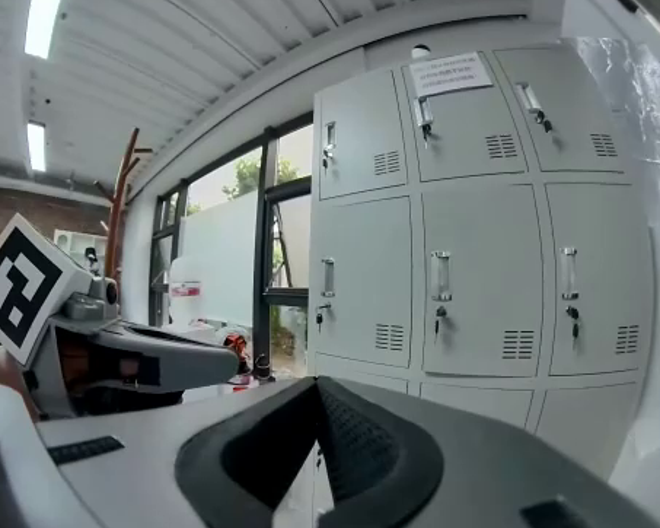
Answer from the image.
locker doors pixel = (482, 285)
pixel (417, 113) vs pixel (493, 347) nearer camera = pixel (493, 347)
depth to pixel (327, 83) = 1.410 metres
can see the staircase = no
